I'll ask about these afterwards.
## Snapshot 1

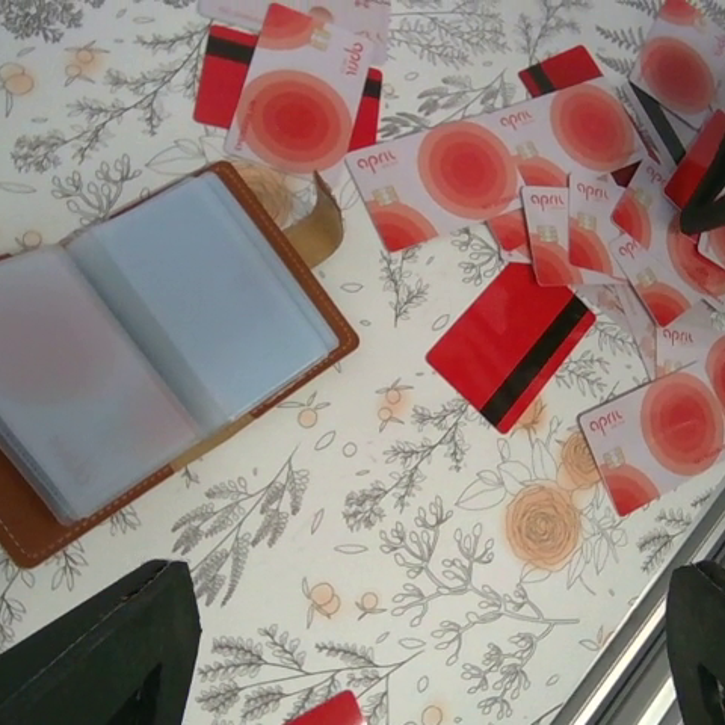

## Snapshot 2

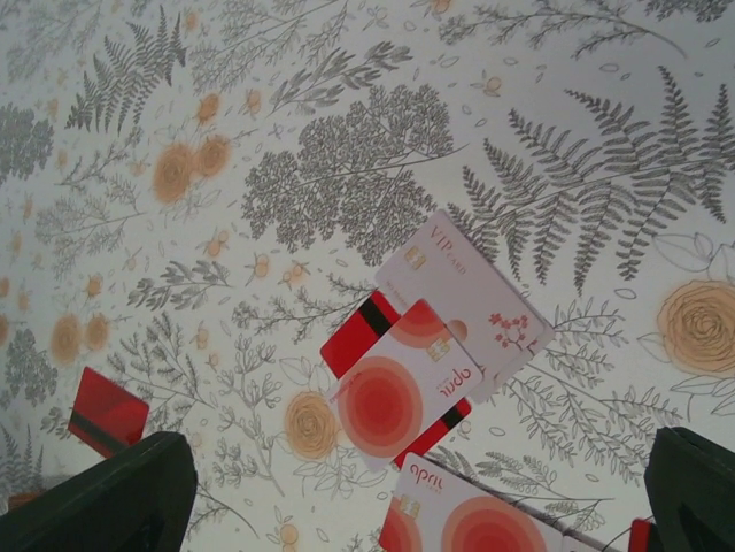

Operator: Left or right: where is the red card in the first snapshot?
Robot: right
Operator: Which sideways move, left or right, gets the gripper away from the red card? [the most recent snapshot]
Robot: right
